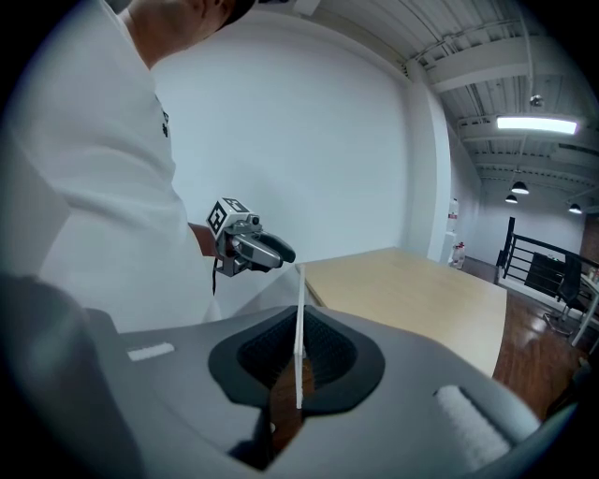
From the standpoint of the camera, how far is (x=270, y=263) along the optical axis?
22.8cm

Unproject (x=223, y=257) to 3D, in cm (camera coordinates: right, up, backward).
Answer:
(-16.5, -4.3, -27.9)

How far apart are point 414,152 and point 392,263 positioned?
46.41 inches

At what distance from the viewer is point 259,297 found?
0.89m

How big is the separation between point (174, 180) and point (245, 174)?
40.2 cm

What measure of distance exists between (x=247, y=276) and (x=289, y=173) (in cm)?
67.2

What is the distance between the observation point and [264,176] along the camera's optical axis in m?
0.74

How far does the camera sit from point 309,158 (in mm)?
797

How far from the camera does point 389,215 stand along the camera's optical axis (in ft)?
3.67

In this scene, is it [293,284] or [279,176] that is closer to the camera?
[279,176]

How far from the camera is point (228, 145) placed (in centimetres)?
64.0

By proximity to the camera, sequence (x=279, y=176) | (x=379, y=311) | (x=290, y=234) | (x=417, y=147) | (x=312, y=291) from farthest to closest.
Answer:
(x=417, y=147) → (x=290, y=234) → (x=279, y=176) → (x=312, y=291) → (x=379, y=311)

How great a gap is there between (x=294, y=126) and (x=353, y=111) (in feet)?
1.66

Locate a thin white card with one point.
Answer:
[299,309]

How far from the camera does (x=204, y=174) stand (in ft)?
2.09

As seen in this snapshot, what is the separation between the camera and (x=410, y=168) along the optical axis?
111.1 cm

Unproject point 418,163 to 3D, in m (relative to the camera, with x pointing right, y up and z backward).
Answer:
(1.178, 0.745, -1.070)

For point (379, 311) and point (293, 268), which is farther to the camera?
point (293, 268)
